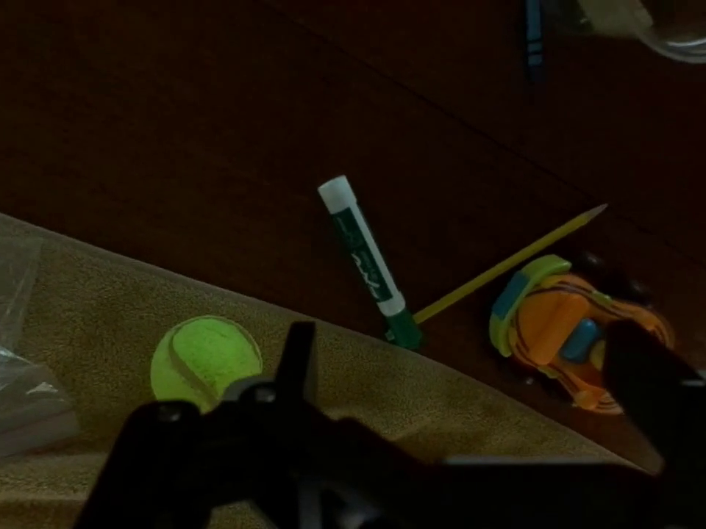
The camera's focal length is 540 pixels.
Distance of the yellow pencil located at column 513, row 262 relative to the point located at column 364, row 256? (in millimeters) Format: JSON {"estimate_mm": 107}
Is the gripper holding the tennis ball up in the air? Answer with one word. No
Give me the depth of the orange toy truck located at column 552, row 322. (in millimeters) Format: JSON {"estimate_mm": 323}
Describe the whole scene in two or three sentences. A dark wooden surface is partly covered by a tan cloth, with a tennis ball resting on the cloth. A green and white marker, a yellow pencil and an orange toy vehicle lie nearby, and clear plastic shows at the left edge. Dark gripper parts fill much of the bottom of the view.
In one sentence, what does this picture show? It shows a dimly lit view past a black gripper of a tennis ball, a marker, a pencil and a colourful toy vehicle on a dark wooden surface and a tan cloth.
